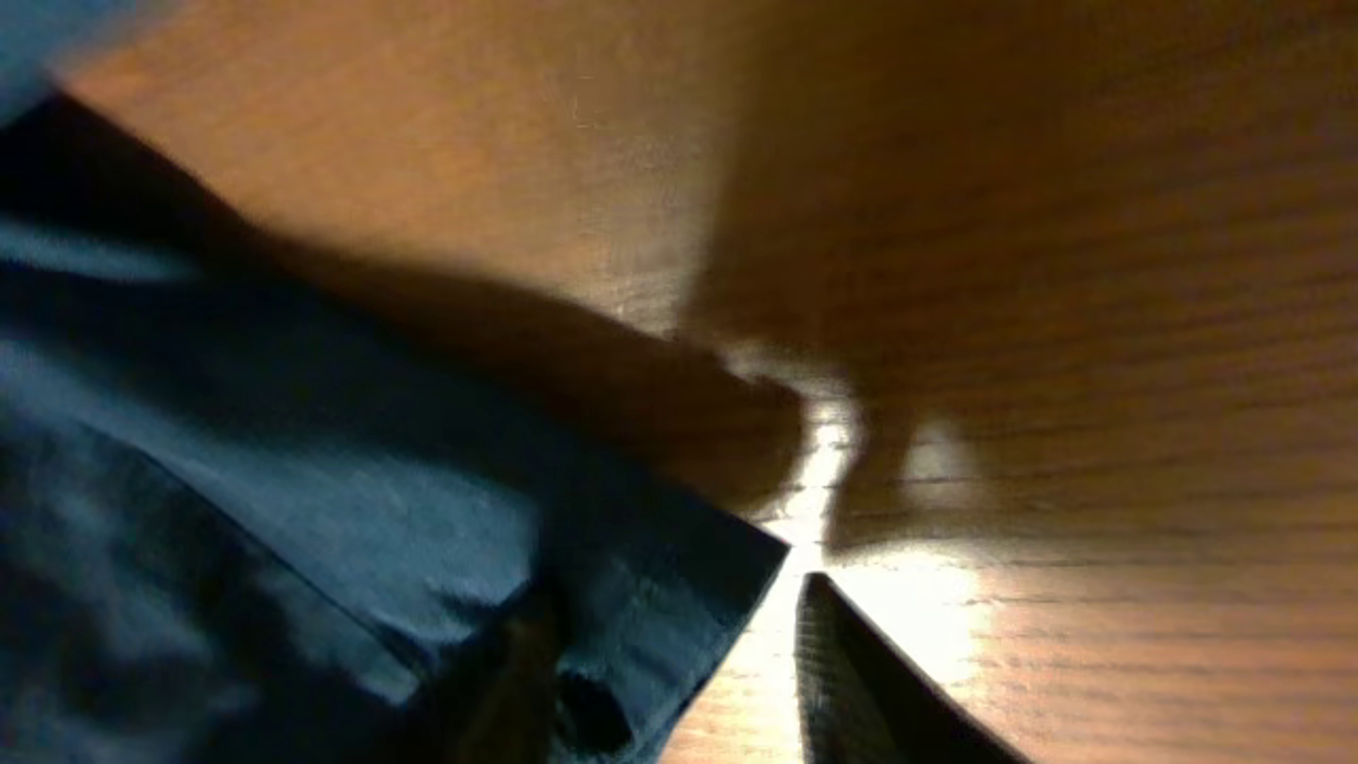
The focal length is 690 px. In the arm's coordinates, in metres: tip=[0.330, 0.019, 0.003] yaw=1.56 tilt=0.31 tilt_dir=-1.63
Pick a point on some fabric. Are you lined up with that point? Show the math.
Fabric: at (300, 508)
Spot straight below the gripper: (683, 603)
Gap right in the picture ≈ -0.071 m
Gap up in the picture ≈ 0.000 m
Picture right, in the arm's axes = (cos(yaw), sin(yaw)) = (cos(1.56), sin(1.56)) = (0.011, 1.000)
Picture up, in the arm's axes = (-sin(yaw), cos(yaw)) = (-1.000, 0.011)
Move = gap right × picture right + gap up × picture up = -0.071 × (0.011, 1.000) + 0.000 × (-1.000, 0.011) = (-0.001, -0.071) m
Target = tip + move = (0.330, 0.019) + (-0.001, -0.071) = (0.329, -0.052) m
Length of the move = √((-0.001)² + (-0.071)²) = 0.071 m
Lined up (within 0.02 m)? 0.071 ≥ 0.02, so no
